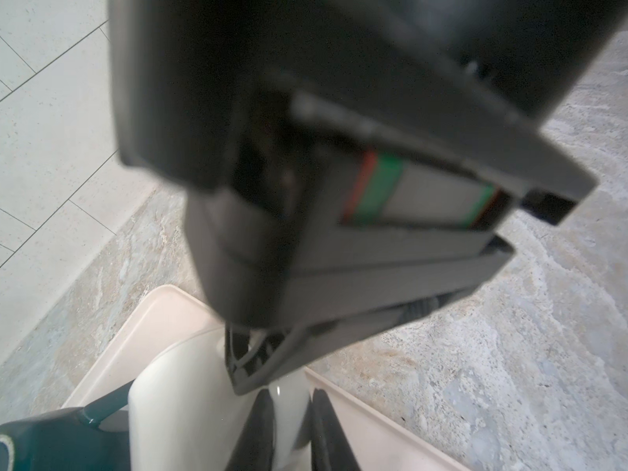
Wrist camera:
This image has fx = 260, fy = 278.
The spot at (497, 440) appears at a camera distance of 15 centimeters.
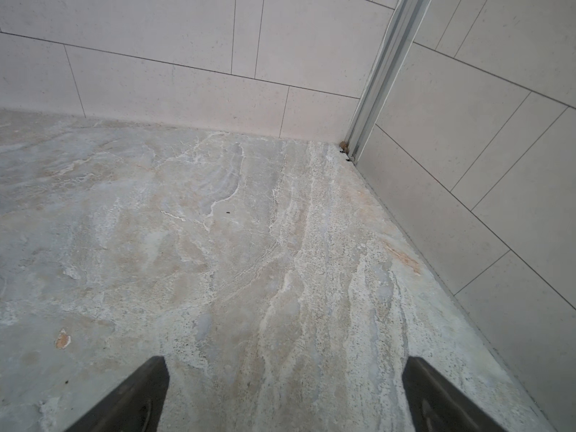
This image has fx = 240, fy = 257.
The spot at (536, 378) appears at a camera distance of 23 centimeters.
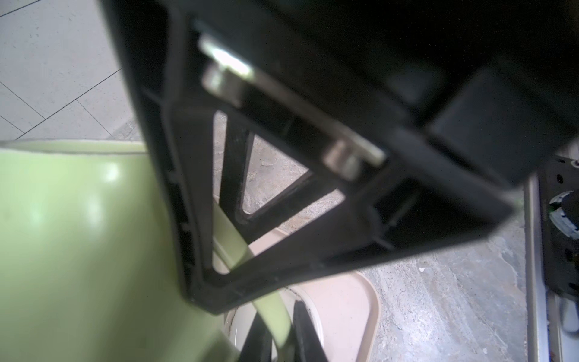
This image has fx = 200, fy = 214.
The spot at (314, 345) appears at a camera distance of 6 centimeters.
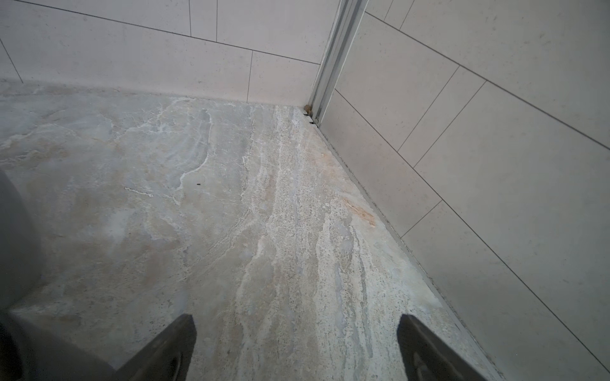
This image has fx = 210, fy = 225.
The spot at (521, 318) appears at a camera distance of 23 centimeters.
